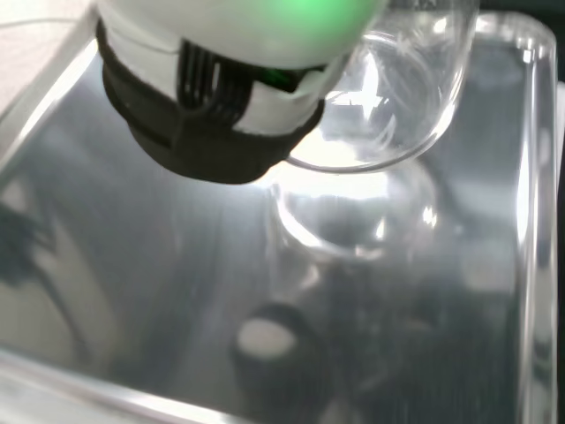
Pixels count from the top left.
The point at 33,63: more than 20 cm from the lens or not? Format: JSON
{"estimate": true}
